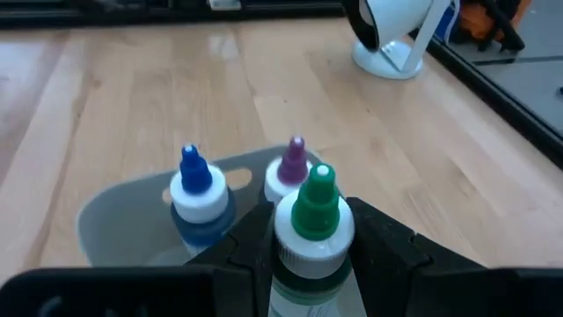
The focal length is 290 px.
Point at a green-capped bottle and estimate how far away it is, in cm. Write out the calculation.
Pixel: (314, 223)
Edges: (278, 239), (351, 242)
Apparent size = sqrt((351 - 278)**2 + (242 - 239)**2) = 73 px
Actual size ~ 2.2 cm
Distance from the camera = focal length * actual size / apparent size = 290 * 2.2 / 73 = 8.7 cm
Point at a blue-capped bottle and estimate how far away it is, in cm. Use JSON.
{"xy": [194, 187], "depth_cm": 13.2}
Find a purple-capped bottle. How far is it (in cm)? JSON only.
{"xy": [292, 167], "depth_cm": 13.4}
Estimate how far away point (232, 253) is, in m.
0.07
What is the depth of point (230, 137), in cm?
30.1
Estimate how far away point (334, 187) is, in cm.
8.0
